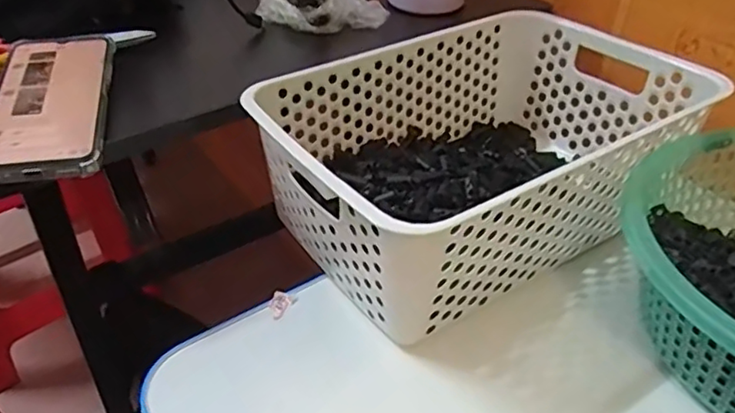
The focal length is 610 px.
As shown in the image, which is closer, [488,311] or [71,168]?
[71,168]

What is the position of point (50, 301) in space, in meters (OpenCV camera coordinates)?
(-0.571, 0.172, 1.062)

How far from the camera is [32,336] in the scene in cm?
105.3

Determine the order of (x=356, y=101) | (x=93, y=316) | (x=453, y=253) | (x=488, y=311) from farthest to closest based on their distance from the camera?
(x=93, y=316) > (x=356, y=101) > (x=488, y=311) > (x=453, y=253)

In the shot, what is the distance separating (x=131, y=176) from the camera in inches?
24.96

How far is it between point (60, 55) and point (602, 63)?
47.6 centimetres

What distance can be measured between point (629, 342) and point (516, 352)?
0.250 feet

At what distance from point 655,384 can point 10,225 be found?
51.55 inches

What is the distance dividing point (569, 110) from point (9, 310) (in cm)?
99.4

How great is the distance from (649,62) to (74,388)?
1032 millimetres

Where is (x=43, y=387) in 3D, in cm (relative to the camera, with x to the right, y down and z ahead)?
(-58.4, 32.6, 106.3)

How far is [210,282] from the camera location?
2.227 feet

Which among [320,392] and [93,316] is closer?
[320,392]

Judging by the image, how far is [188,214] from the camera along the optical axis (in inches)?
27.49

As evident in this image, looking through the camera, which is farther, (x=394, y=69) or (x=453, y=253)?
(x=394, y=69)

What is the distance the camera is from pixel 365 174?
459 millimetres

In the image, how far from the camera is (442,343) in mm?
400

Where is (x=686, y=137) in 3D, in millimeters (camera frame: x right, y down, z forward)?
(219, -48, 443)

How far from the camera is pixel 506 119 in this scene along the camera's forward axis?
2.048 ft

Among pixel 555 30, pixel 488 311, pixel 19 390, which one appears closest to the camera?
pixel 488 311

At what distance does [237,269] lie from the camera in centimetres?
68.6

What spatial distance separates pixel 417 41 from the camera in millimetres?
526

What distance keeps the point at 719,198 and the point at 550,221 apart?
0.512 feet
